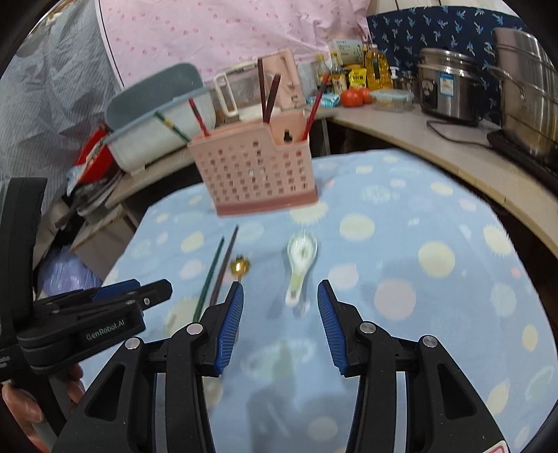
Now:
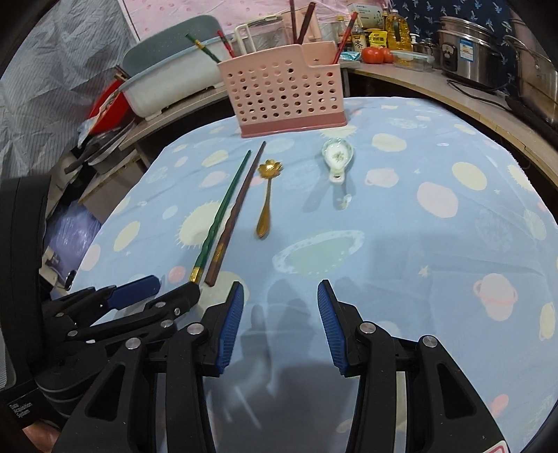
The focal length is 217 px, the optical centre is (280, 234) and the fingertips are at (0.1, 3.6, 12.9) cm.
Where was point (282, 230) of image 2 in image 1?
[249, 336]
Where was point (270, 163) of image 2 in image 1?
[239, 261]
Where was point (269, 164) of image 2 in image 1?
[239, 263]
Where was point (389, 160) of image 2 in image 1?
[353, 251]
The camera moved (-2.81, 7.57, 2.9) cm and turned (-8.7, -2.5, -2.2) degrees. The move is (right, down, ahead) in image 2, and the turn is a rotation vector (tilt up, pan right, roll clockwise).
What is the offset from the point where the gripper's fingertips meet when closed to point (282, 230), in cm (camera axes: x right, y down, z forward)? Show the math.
Match in image 1: (249, 336)
Lens distortion: too large to triangulate
Depth ≈ 19.0 cm
Right of the camera = (x - centre x) × depth / focal length = (282 - 280) × 19.0 / 217 = 0.2 cm
Down from the camera = (y - centre y) × depth / focal length = (230 - 234) × 19.0 / 217 = -0.4 cm
From the fingertips = (right, down, depth) - fingertips = (0.2, -0.4, 19.0) - (0.1, 3.6, 12.9) = (0.1, -4.0, 6.1) cm
Is that point where the fingertips would close? no
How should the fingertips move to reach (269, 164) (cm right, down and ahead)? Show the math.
Match in image 1: (239, 263)
Lens distortion: small
Without the rotation = (239, 263) rotated by (8.7, 2.5, 2.2) degrees = (249, 228)
Shift in y = 228 - 164 = 64 px
Pixels from centre = 228 - 234 = -6 px
Depth = (focal length × move down - pixels from centre × move ahead) / shift = (217 × 7.57 - (-6) × 2.9) / 64 = (1642.69 - (-17.4)) / 64 = 1660.09 / 64 = 25.9 cm
Right of the camera ≈ -1.4 cm
Down from the camera ≈ -8.7 cm
From the fingertips = (right, down, depth) - fingertips = (-1.4, -8.7, 25.9) - (0.1, 3.6, 12.9) = (-1.5, -12.3, 13.0) cm
Is that point where the fingertips would close? no
